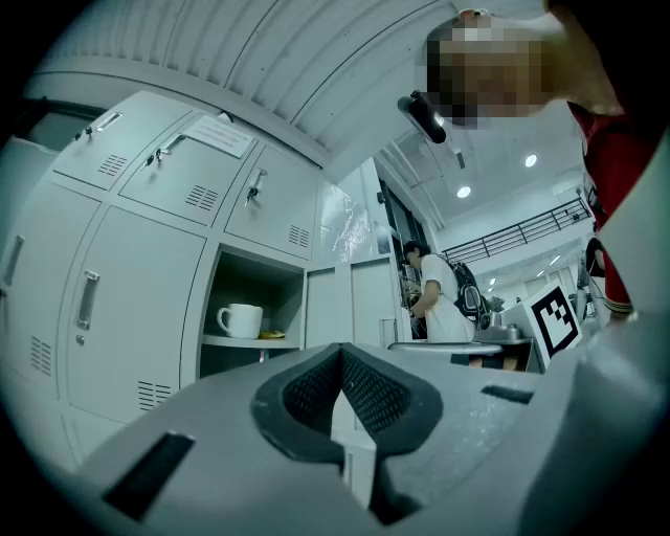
Question: In this photo, does the surface at (283, 336) lie less than 99 centimetres from the point the shot was taken from?
Answer: yes

Question: Tell me: the surface at (235, 251) or the surface at (328, 186), which is nearer the camera?
Answer: I'd say the surface at (235, 251).

Question: The surface at (209, 356) is how far from the camera?
Answer: Looks like 48.8 centimetres.

Question: How much is the distance from the surface at (382, 149) to the white mug at (242, 318)?
Answer: Somewhere around 426.9 centimetres.

